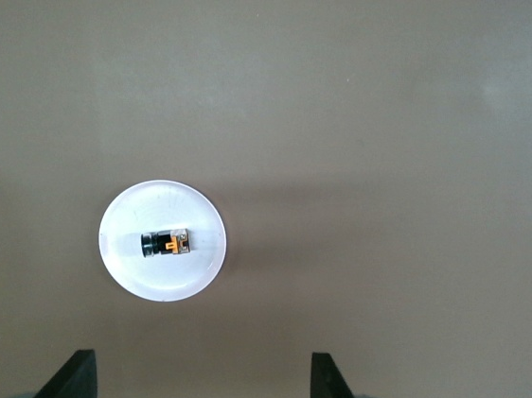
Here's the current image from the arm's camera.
what is distance of the component near (168, 241) to the camera
(Unit: mm) A rough figure will do. Say it as you would aloud. Answer: Five hundred seventeen millimetres
The component near (168, 241) — how much sideways and how much up or down to line up (mm)? A rough figure will do. Say it as you would aloud. Answer: Seventy-four millimetres left, one millimetre up
